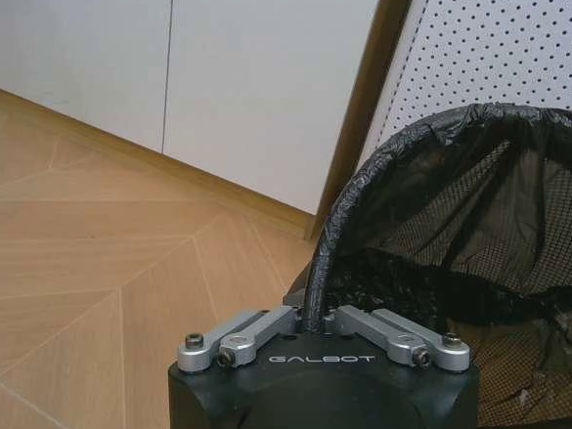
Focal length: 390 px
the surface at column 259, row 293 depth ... 27.1 inches.
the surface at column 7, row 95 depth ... 42.8 inches.
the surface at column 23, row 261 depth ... 24.8 inches.
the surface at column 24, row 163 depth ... 34.8 inches.
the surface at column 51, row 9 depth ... 34.0 inches.
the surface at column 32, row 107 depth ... 42.6 inches.
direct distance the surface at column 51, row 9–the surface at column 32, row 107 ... 13.0 inches.
